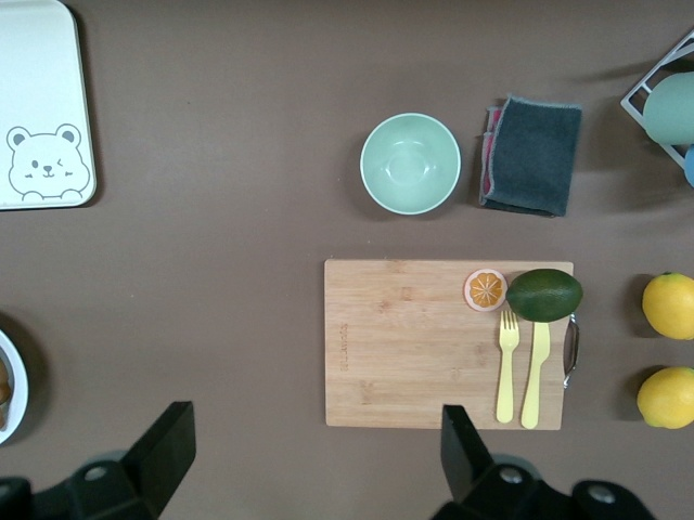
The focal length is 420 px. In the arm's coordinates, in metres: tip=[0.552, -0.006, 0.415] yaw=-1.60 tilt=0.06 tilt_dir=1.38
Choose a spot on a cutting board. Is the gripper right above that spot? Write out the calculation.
Cutting board: at (410, 351)
Spot straight below the gripper: (356, 274)
Offset right in the picture ≈ 0.072 m
Offset up in the picture ≈ -0.108 m
Picture right, in the arm's axes = (cos(yaw), sin(yaw)) = (cos(-1.60), sin(-1.60)) = (-0.029, -1.000)
Picture up, in the arm's axes = (-sin(yaw), cos(yaw)) = (1.000, -0.029)
Move = offset right × picture right + offset up × picture up = 0.072 × (-0.029, -1.000) + (-0.108) × (1.000, -0.029) = (-0.110, -0.069) m
New position = tip + move = (0.552, -0.006) + (-0.110, -0.069) = (0.442, -0.075) m
Distance to move = √((-0.110)² + (-0.069)²) = 0.130 m
Lined up (within 0.02 m)? 0.130 ≥ 0.02, so no
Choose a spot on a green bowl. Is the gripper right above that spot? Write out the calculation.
Green bowl: at (410, 154)
Spot straight below the gripper: (356, 274)
Offset right in the picture ≈ 0.071 m
Offset up in the picture ≈ 0.155 m
Picture right, in the arm's axes = (cos(yaw), sin(yaw)) = (cos(-1.60), sin(-1.60)) = (-0.029, -1.000)
Picture up, in the arm's axes = (-sin(yaw), cos(yaw)) = (1.000, -0.029)
Move = offset right × picture right + offset up × picture up = 0.071 × (-0.029, -1.000) + 0.155 × (1.000, -0.029) = (0.153, -0.075) m
New position = tip + move = (0.552, -0.006) + (0.153, -0.075) = (0.705, -0.081) m
Distance to move = √(0.153² + (-0.075)²) = 0.170 m
Lined up (within 0.02 m)? 0.170 ≥ 0.02, so no
